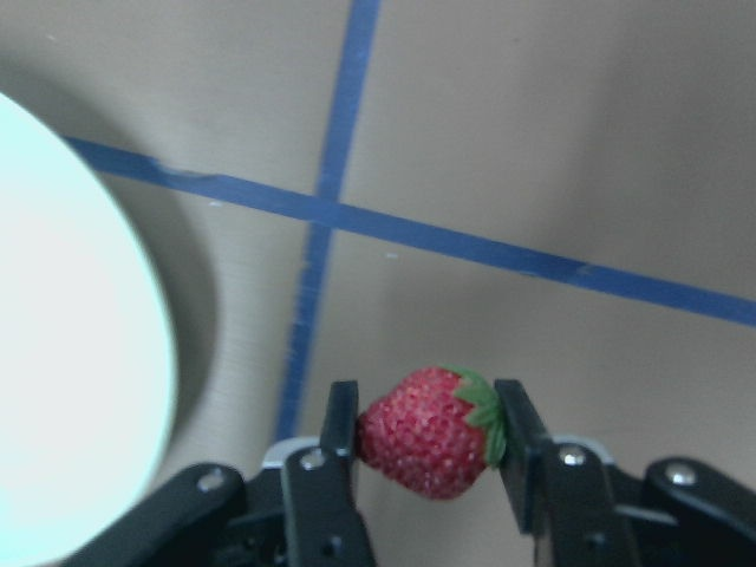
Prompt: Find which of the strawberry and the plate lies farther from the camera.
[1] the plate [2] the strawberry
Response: 1

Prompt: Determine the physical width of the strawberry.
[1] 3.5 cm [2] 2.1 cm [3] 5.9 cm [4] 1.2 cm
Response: 1

